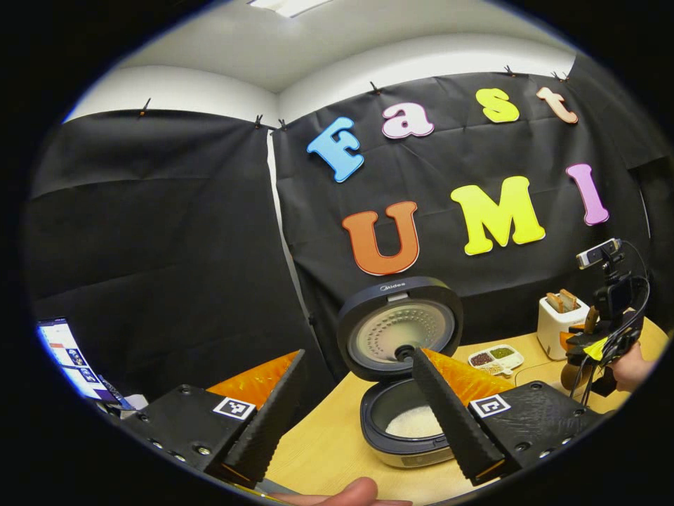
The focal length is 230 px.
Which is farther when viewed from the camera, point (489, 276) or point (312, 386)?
point (312, 386)

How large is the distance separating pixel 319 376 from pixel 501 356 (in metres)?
0.80

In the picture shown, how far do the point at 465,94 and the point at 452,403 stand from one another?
3.802 ft

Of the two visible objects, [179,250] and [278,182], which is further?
[278,182]

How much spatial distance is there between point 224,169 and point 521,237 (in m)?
1.18

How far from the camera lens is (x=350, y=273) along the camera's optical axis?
0.90m

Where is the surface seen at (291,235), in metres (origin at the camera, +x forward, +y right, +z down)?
(0.990, -0.208, -0.090)

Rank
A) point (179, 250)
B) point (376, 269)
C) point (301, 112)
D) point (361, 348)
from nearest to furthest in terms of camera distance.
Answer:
point (361, 348) < point (179, 250) < point (376, 269) < point (301, 112)

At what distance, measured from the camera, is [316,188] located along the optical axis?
94.8 cm

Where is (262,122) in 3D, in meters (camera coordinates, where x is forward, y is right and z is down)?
(0.994, -0.440, -0.805)

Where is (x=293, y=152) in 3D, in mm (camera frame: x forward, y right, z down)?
(977, -226, -546)

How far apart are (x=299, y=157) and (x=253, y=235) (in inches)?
18.25

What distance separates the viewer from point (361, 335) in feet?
1.07

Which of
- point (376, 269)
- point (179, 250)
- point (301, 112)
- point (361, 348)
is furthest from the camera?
point (301, 112)

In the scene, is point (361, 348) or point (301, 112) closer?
point (361, 348)

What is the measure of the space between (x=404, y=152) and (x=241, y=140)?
737 millimetres

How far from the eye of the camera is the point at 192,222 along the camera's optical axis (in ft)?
2.21

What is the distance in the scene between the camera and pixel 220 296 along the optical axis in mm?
710

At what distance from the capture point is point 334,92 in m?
1.23

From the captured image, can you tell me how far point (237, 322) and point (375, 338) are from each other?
1.957ft

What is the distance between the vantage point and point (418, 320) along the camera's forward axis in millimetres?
322

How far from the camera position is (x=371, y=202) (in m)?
0.86

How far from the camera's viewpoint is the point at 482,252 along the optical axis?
65.5 cm
